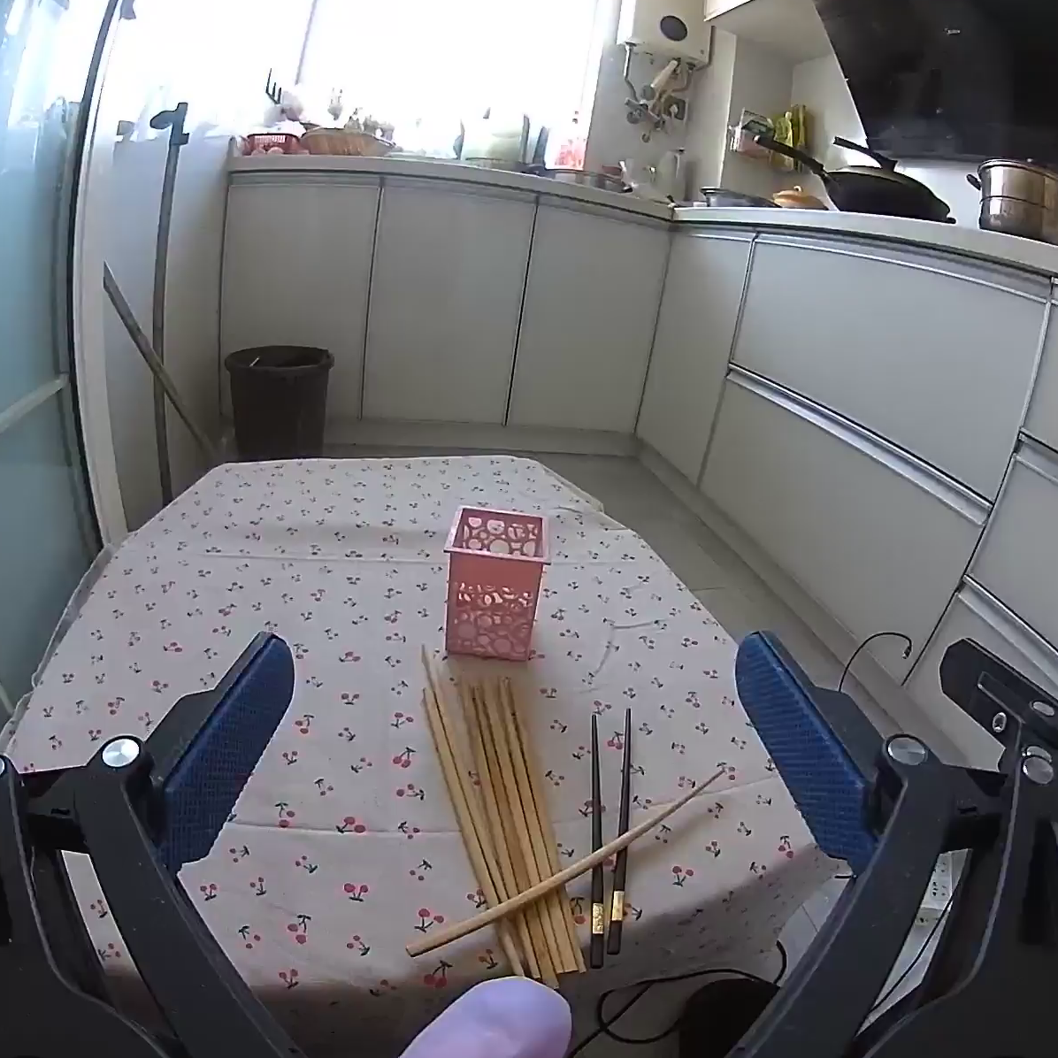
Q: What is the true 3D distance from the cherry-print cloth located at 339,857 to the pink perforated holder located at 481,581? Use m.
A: approx. 0.221 metres
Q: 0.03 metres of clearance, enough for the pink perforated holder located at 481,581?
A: no
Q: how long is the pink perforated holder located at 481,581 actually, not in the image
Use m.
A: approx. 0.121 metres
